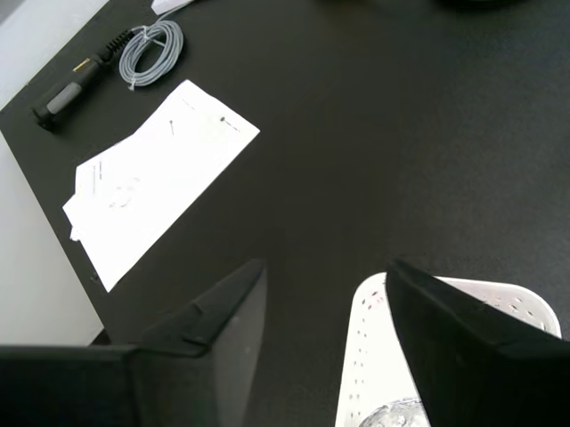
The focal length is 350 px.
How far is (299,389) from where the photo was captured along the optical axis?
12.45 inches

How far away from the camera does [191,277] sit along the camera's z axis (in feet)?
1.35

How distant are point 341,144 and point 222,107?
0.21 m

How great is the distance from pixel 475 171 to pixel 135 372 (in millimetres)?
368

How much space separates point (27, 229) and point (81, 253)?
0.63 metres

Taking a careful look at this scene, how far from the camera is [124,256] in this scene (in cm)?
46.4

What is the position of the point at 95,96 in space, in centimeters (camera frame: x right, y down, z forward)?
(-38.8, -23.1, 67.4)

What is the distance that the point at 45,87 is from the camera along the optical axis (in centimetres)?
77.7

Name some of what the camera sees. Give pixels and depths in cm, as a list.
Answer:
- basket [374,355]: 30.0 cm

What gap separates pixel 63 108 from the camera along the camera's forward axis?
67.4 cm

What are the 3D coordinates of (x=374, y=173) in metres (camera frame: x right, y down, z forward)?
(0.088, -0.045, 0.381)

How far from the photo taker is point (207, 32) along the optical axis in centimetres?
62.7

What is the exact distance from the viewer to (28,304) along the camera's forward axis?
1.08 metres

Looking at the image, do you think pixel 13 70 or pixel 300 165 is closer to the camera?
pixel 300 165

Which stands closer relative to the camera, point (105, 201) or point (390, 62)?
point (390, 62)

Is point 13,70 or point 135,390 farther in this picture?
point 13,70

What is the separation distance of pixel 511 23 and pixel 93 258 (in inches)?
24.04

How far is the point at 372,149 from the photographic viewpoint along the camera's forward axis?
1.295ft
